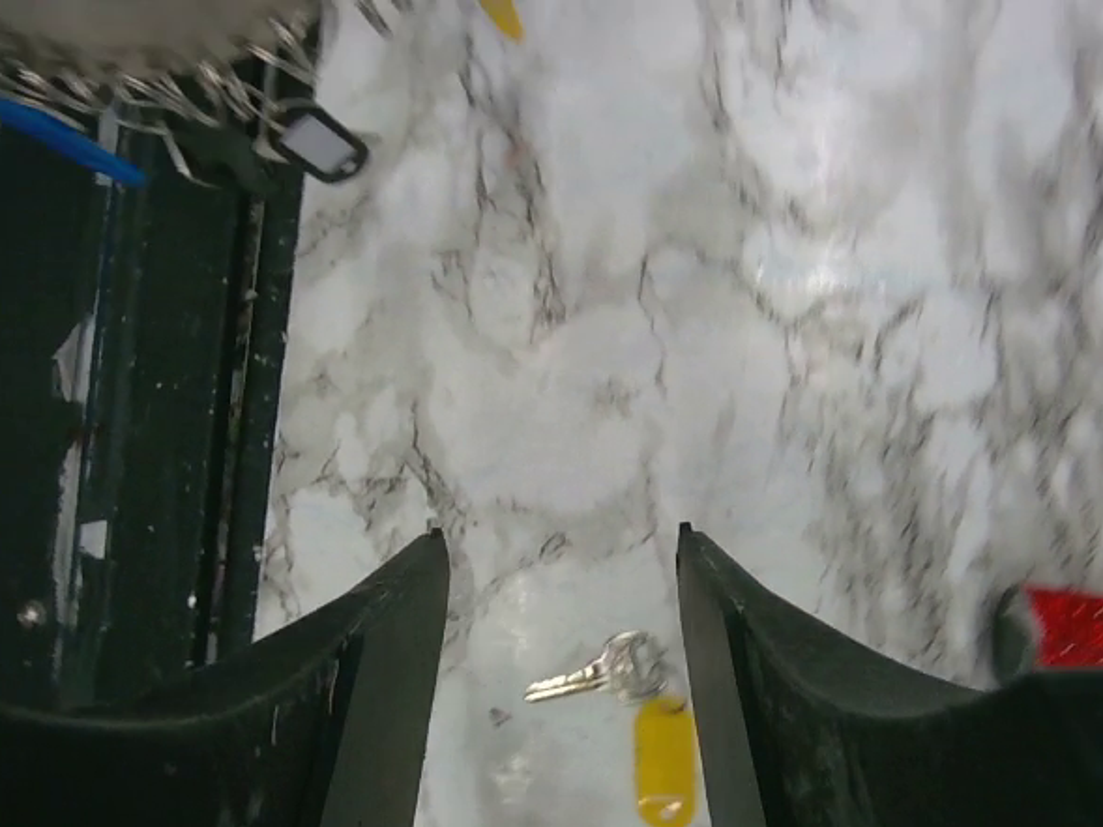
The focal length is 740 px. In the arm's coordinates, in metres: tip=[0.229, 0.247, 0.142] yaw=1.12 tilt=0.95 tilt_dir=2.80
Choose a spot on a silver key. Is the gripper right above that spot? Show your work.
Silver key: pixel (630, 668)
Where the gripper would land: (631, 529)
Gap right in the picture ≈ -0.001 m
Gap up in the picture ≈ -0.051 m
Picture right, in the arm's axes = (cos(yaw), sin(yaw)) = (cos(1.12), sin(1.12)) = (0.436, 0.900)
Picture up, in the arm's axes = (-sin(yaw), cos(yaw)) = (-0.900, 0.436)
Move = gap right × picture right + gap up × picture up = -0.001 × (0.436, 0.900) + (-0.051) × (-0.900, 0.436) = (0.045, -0.023) m
Target = tip + move = (0.229, 0.247) + (0.045, -0.023) = (0.274, 0.224) m
Length of the move = √(0.045² + (-0.023)²) = 0.051 m
Lined up (within 0.02 m)? 0.051 ≥ 0.02, so no
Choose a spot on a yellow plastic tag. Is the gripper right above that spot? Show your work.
Yellow plastic tag: pixel (663, 721)
Where the gripper would land: (631, 529)
Gap right in the picture ≈ 0.012 m
Gap up in the picture ≈ -0.070 m
Picture right, in the arm's axes = (cos(yaw), sin(yaw)) = (cos(1.12), sin(1.12)) = (0.436, 0.900)
Picture up, in the arm's axes = (-sin(yaw), cos(yaw)) = (-0.900, 0.436)
Move = gap right × picture right + gap up × picture up = 0.012 × (0.436, 0.900) + (-0.070) × (-0.900, 0.436) = (0.068, -0.020) m
Target = tip + move = (0.229, 0.247) + (0.068, -0.020) = (0.297, 0.227) m
Length of the move = √(0.068² + (-0.020)²) = 0.071 m
Lined up (within 0.02 m)? 0.071 ≥ 0.02, so no
